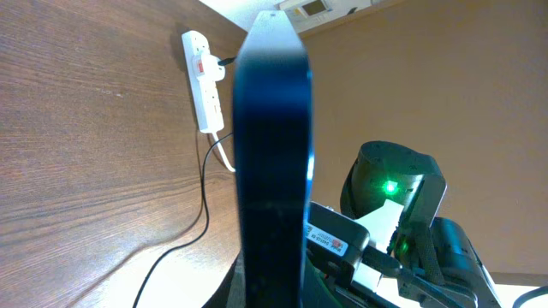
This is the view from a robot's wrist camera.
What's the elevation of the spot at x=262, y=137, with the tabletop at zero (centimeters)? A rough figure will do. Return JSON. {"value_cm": 33}
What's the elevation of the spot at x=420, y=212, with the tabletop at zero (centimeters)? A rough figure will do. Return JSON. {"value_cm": 36}
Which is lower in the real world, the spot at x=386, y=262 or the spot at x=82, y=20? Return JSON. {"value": "spot at x=82, y=20"}
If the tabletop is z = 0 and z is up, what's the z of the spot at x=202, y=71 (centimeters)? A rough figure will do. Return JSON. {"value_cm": 4}
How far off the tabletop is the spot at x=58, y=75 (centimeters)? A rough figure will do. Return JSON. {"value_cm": 0}
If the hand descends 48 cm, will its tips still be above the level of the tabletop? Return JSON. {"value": false}
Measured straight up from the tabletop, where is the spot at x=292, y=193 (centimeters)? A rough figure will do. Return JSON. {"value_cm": 33}
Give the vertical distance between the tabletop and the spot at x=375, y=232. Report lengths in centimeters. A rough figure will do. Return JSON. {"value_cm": 33}
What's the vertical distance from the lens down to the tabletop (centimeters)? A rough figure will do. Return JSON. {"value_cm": 35}
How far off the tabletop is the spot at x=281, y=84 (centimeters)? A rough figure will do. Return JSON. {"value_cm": 34}
